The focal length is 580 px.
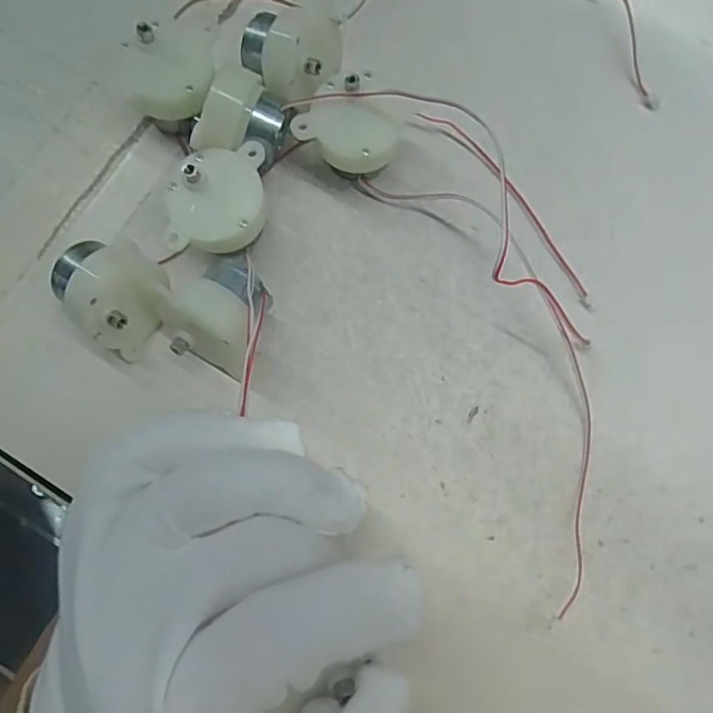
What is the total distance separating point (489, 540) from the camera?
0.194 metres

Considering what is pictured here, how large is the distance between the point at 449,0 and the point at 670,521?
21.1 centimetres

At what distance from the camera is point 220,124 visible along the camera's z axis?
0.191 m

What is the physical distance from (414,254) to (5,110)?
0.164 metres

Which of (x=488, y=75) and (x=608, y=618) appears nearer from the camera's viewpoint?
(x=608, y=618)

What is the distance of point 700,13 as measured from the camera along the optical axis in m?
0.235

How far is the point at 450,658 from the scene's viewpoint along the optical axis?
18.5 centimetres

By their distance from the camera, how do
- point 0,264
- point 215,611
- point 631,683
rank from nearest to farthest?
point 215,611
point 631,683
point 0,264

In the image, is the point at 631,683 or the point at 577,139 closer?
the point at 631,683

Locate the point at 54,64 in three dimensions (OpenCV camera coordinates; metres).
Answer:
(-0.118, -0.114, 0.227)

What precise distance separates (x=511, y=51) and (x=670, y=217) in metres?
0.088

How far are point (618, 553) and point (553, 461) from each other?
3.6 centimetres

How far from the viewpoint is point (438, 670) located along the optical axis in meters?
0.184

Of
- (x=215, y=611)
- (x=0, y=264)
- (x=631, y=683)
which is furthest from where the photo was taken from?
(x=0, y=264)

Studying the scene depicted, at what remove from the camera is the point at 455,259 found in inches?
8.35

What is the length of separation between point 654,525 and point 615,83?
164 millimetres

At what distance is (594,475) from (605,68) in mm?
155

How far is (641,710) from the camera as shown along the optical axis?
18.4cm

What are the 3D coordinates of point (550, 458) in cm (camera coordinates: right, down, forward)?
(6.7, 3.5, 20.1)

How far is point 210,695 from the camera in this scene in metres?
0.134

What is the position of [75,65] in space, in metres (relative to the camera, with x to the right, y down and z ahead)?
(-0.110, -0.113, 0.227)

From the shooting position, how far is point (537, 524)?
7.71 inches

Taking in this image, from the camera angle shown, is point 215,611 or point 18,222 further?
point 18,222
